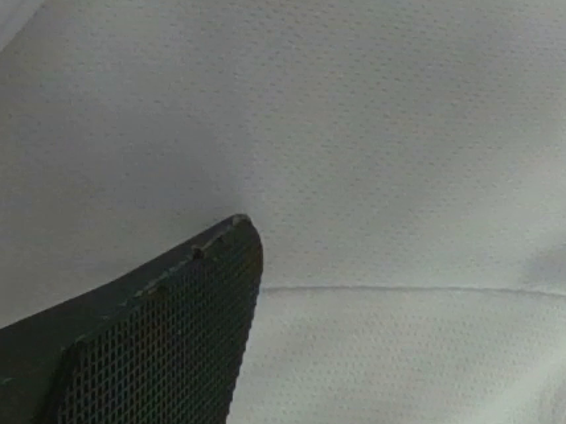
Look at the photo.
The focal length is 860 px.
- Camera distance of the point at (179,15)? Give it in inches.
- 5.6 inches
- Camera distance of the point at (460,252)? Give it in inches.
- 7.1 inches
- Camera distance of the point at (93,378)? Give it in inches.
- 4.0 inches
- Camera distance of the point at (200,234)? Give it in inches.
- 5.8 inches
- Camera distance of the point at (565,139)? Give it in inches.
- 6.8 inches
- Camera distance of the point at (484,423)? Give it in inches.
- 8.1 inches
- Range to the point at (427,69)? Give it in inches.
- 6.2 inches
